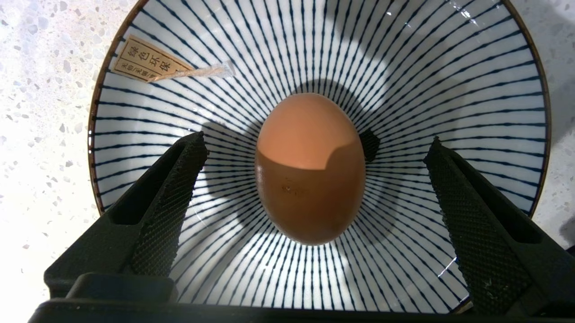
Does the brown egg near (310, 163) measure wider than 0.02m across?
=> Yes.
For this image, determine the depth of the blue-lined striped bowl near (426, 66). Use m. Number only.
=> 0.117
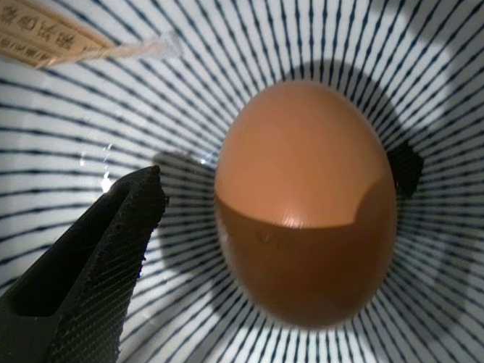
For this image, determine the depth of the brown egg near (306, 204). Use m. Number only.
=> 0.093
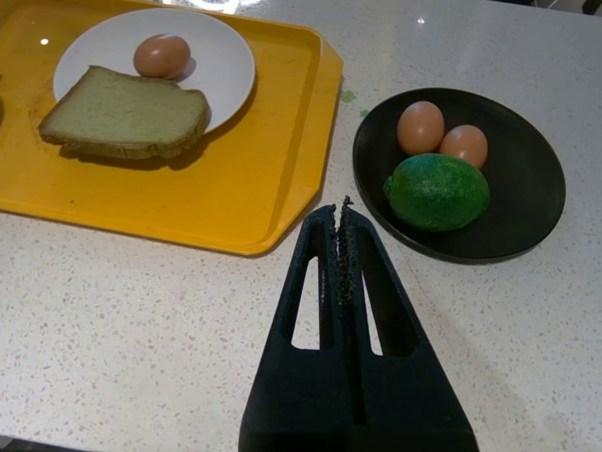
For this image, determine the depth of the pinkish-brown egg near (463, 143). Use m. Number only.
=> 0.384
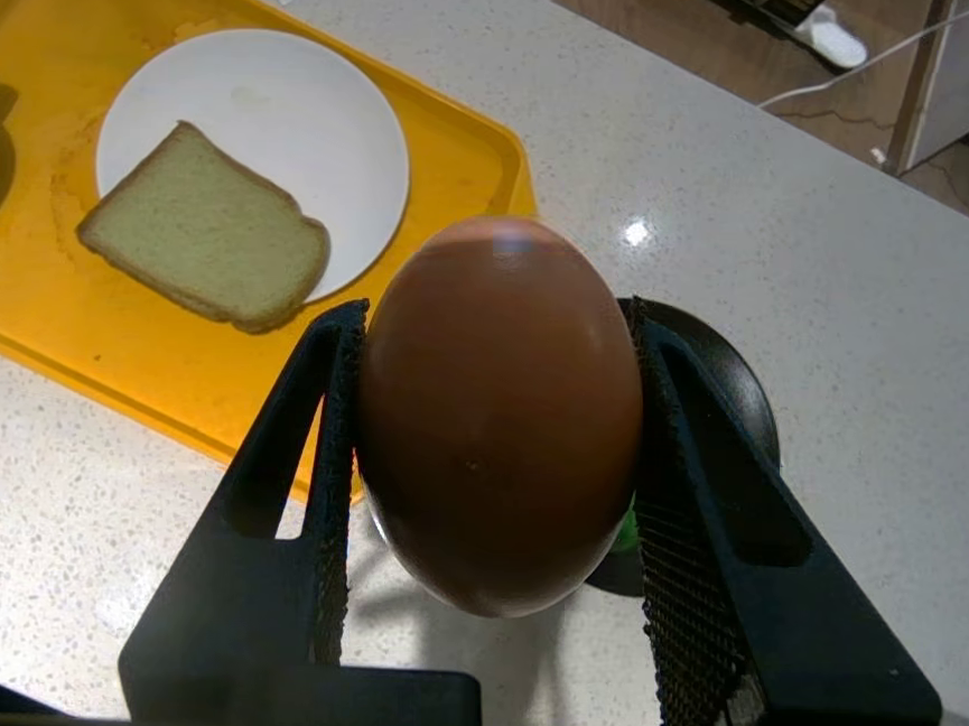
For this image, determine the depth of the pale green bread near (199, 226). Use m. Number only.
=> 0.454
